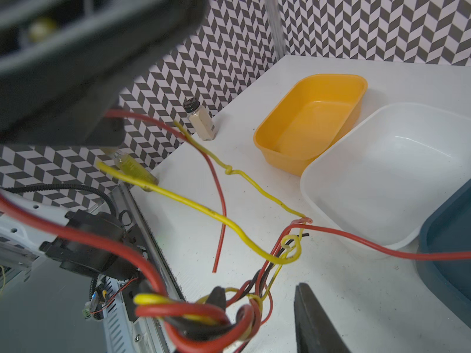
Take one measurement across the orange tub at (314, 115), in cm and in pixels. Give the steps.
Physical size ≈ 27.6 cm
Edges: (267, 162), (354, 75)
Size in pixels = sqrt((354 - 267)^2 + (162 - 75)^2) = 123 px
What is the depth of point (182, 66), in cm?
61.3
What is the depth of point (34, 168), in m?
0.492
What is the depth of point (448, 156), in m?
0.314
